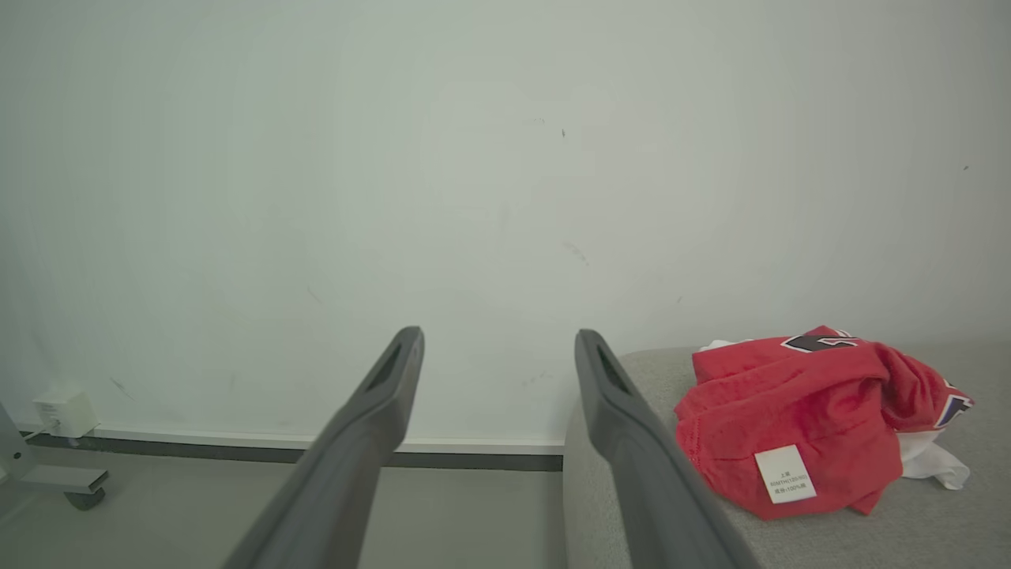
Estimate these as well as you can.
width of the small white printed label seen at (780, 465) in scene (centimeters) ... 3
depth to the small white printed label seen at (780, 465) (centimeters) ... 24
